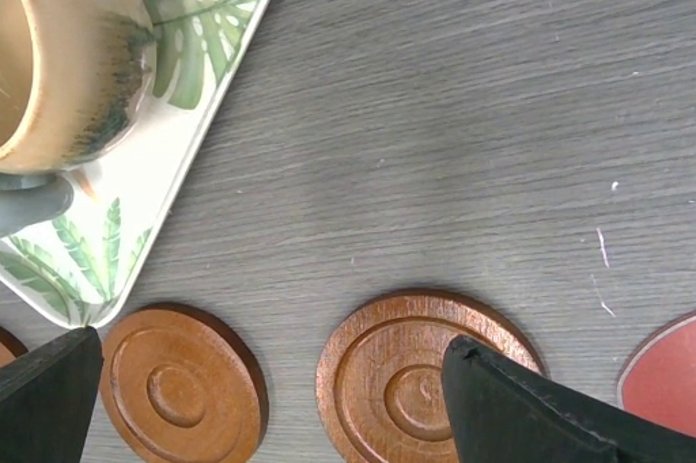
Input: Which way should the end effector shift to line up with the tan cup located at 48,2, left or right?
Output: Left.
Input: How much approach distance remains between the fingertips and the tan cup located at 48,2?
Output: ~122 millimetres.
